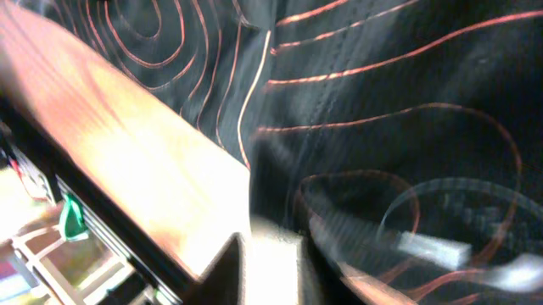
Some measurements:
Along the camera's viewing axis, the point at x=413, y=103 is 8.8 centimetres out.
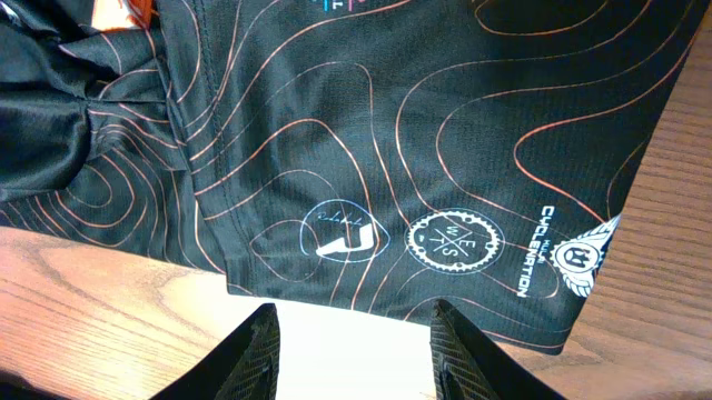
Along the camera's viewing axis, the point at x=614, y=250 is 16.9 centimetres out.
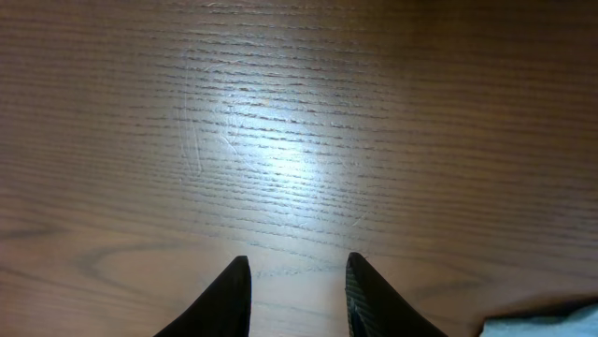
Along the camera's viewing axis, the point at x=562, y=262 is 17.2 centimetres out.
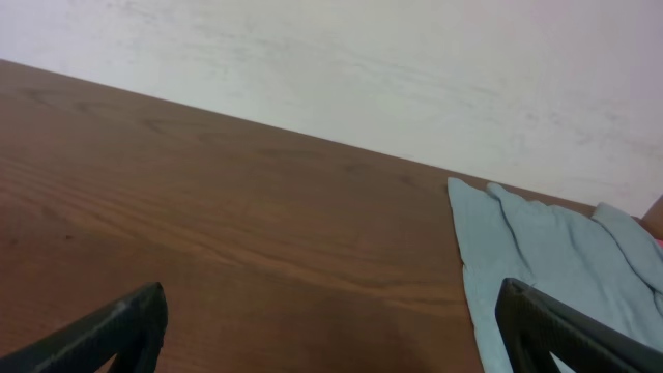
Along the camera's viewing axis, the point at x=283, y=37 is 54.4 centimetres out.
